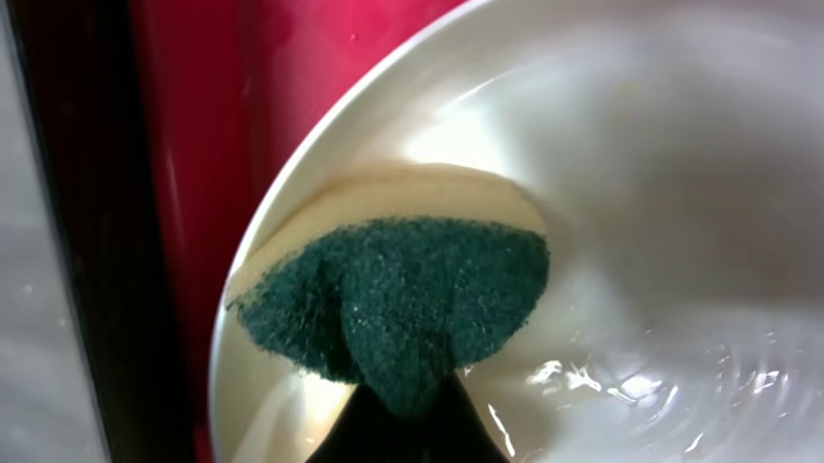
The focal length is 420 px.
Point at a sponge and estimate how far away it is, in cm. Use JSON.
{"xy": [388, 290], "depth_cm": 7.2}
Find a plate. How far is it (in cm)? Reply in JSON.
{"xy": [636, 104], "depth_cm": 8.3}
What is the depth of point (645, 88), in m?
0.082
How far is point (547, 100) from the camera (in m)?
0.083
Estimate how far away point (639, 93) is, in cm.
8.2
